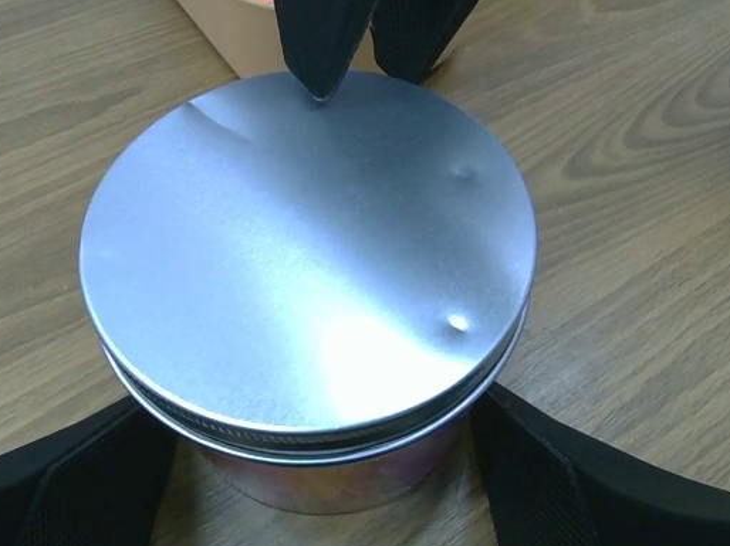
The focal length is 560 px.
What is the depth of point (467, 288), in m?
0.092
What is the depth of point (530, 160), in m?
0.200
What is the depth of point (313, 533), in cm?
13.7
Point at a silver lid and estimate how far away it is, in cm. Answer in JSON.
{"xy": [306, 270], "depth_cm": 9.4}
